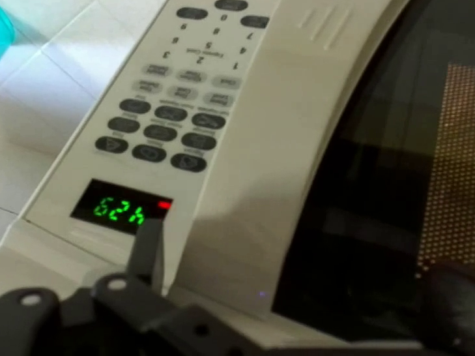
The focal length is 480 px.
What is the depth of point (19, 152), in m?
0.634
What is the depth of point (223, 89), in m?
0.224
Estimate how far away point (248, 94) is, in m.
0.186
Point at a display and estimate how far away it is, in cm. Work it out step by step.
Pixel: (115, 207)
Endpoints: (116, 229), (127, 187)
Size in the image = sqrt((127 - 116)**2 + (229 - 187)**2) = 43 px
Actual size ~ 1.8 cm
Depth = focal length * actual size / size in the image = 480 * 1.8 / 43 = 20.1 cm
